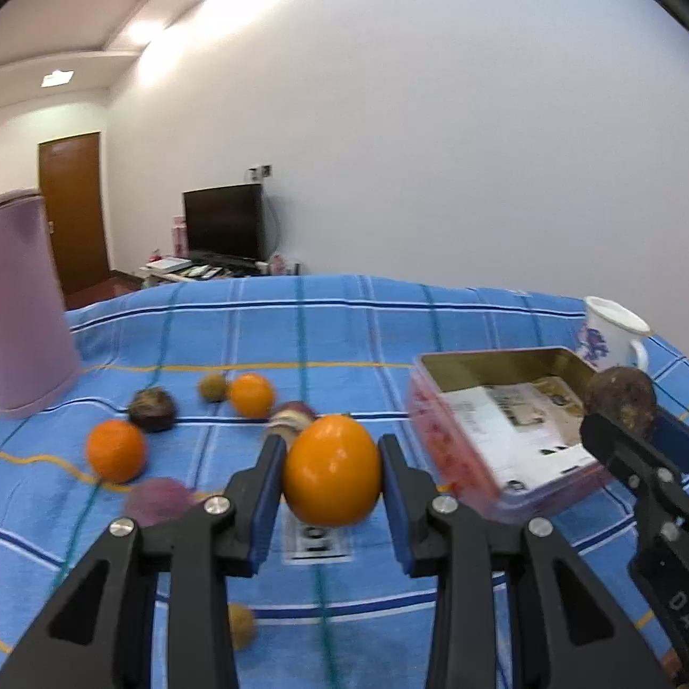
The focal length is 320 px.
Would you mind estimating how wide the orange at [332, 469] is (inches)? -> 1.3 inches.
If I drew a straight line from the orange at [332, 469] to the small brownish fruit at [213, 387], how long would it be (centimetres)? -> 20.6 centimetres.
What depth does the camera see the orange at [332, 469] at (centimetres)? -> 9.7 centimetres.
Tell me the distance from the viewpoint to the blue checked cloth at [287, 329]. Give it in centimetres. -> 35.4 centimetres.
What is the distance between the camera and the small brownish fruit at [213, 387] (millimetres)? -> 274 millimetres.
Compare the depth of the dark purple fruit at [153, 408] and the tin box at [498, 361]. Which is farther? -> The tin box.
